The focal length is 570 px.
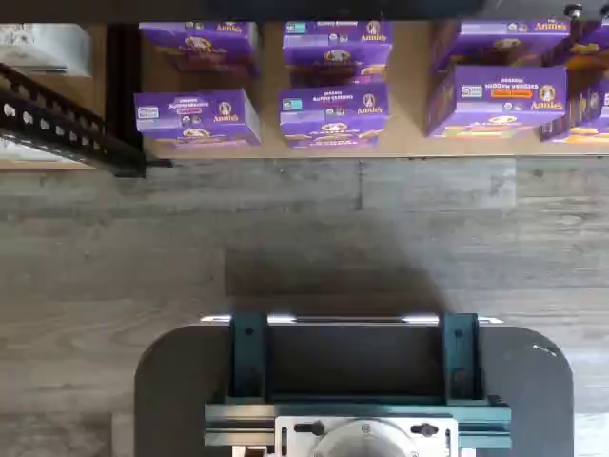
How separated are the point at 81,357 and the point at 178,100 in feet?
1.785

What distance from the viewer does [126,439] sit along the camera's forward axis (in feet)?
3.352

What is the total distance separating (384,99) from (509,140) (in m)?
0.302

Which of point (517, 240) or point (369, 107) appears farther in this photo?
point (517, 240)

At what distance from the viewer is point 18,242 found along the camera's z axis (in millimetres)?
1025

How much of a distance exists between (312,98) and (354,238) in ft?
1.119

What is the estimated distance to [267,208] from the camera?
1.009 meters

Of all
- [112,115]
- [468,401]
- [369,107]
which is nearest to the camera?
[468,401]

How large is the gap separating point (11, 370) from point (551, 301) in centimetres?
95.5

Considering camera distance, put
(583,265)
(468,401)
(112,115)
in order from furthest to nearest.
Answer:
(583,265), (112,115), (468,401)

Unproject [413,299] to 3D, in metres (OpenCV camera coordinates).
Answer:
(0.176, 0.106, 1.002)

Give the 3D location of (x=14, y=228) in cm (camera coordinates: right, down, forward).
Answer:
(-52.8, -1.7, 102.5)

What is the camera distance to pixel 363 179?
100.3 cm

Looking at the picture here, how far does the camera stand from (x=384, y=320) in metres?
0.718

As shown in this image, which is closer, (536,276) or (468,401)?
(468,401)

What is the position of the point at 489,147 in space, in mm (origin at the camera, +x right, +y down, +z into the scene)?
(284, -147, 923)

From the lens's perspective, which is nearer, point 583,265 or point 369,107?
point 369,107

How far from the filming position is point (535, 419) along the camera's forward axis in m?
0.667

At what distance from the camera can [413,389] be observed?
2.193 ft

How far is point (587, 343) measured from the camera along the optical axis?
99.1cm

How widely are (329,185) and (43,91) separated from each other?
1.647 ft

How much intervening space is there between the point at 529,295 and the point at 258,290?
0.470m

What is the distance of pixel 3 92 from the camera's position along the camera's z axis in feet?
1.816
